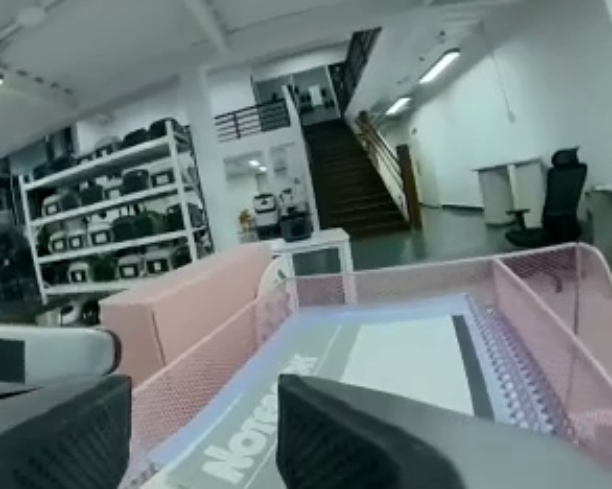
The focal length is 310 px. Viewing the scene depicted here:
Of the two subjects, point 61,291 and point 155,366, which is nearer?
point 155,366

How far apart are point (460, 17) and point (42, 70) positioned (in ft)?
15.476

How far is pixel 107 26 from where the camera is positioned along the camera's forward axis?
191.2 centimetres

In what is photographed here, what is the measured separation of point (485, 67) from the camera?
364.8 cm

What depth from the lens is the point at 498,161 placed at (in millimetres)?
4005

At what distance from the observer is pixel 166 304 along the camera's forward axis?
8.22 inches

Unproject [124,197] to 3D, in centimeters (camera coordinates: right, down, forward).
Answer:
(-175.2, -45.5, 269.9)

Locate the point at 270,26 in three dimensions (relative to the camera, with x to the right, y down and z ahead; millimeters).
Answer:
(-236, -2124, 2699)

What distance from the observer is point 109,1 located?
1639 mm

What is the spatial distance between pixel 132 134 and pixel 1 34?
152.6 cm

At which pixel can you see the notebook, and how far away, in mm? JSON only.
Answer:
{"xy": [379, 379], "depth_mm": 211}

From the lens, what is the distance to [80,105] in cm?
280.6

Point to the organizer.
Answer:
(579, 306)

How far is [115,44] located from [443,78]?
4.555 m

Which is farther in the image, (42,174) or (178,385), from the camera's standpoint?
(42,174)

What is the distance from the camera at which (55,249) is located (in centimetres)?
283.7

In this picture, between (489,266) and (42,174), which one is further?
(42,174)

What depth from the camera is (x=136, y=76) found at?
2.762m

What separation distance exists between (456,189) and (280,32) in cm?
377.9
